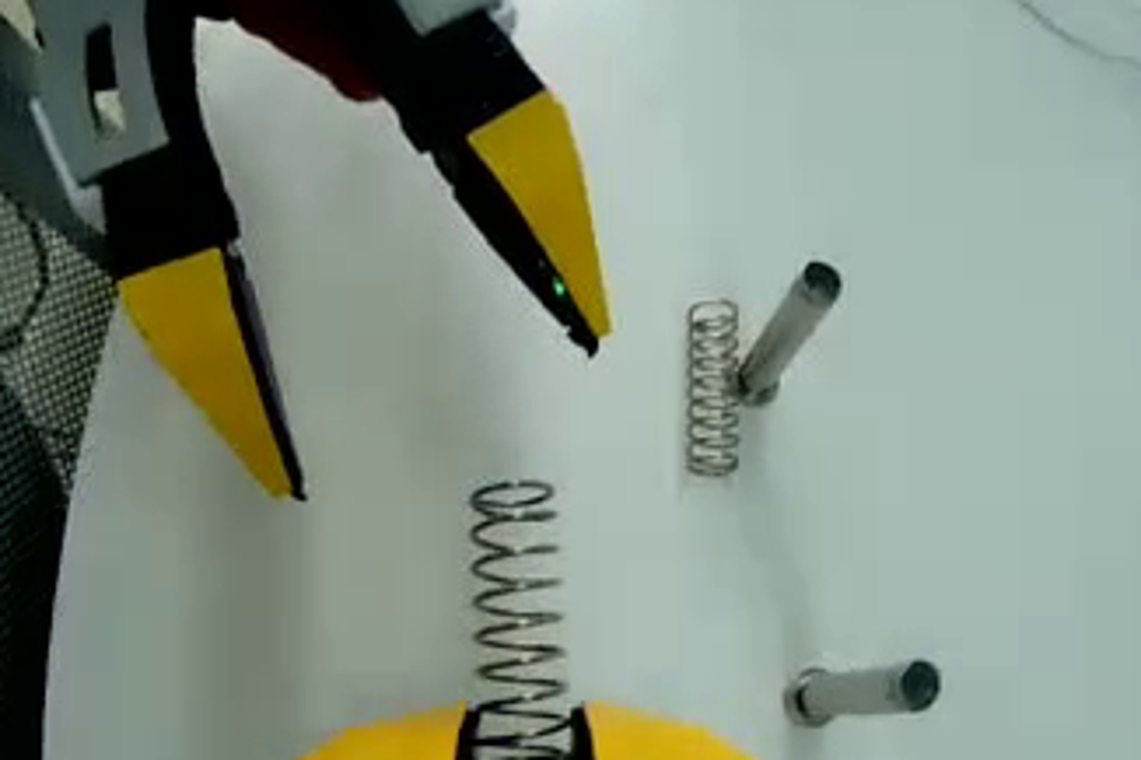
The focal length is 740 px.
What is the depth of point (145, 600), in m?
0.182
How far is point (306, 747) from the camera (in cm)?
16.8
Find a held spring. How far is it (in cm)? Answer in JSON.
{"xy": [516, 600], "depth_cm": 18.9}
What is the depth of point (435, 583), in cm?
19.0
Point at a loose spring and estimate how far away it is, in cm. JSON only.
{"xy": [715, 383], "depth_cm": 21.8}
